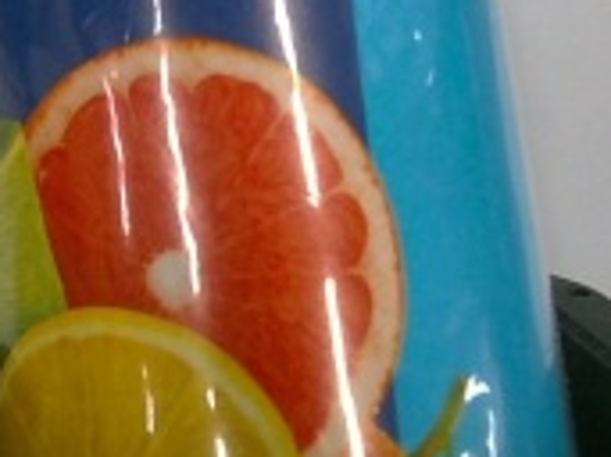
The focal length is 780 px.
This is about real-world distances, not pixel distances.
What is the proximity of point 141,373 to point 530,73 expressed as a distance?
11.5 cm

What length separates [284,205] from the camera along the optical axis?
2.30 inches

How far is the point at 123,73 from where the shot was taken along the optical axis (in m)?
0.058

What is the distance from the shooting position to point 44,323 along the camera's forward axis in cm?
5.6

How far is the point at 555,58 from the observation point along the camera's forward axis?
152mm

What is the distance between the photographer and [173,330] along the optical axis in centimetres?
5.6

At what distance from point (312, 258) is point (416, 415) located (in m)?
0.014

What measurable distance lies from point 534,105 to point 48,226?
112 millimetres

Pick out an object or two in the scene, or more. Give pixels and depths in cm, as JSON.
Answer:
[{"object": "roll", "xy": [216, 283], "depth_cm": 5.7}]

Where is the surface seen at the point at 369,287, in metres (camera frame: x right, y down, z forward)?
(0.004, 0.004, 0.058)

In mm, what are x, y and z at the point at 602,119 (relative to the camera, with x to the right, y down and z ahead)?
(53, -20, 153)

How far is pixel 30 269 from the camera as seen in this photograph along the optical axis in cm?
5.6

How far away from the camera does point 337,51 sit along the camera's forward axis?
0.198 feet

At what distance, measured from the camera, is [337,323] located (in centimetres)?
5.8
